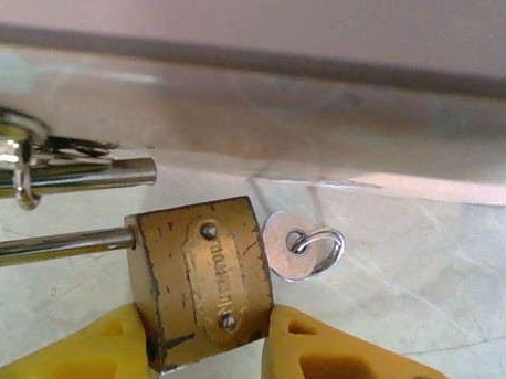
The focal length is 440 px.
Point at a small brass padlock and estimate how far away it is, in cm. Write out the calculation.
Pixel: (198, 264)
Edges: (185, 206), (215, 354)
Size in the image = √((215 − 185)² + (354 − 206)²) = 151 px
True size ≈ 2.9 cm
Depth = focal length × true size ÷ size in the image = 440 × 2.9 ÷ 151 = 8.5 cm
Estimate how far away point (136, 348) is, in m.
0.074
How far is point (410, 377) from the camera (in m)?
0.064
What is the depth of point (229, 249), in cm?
8.6
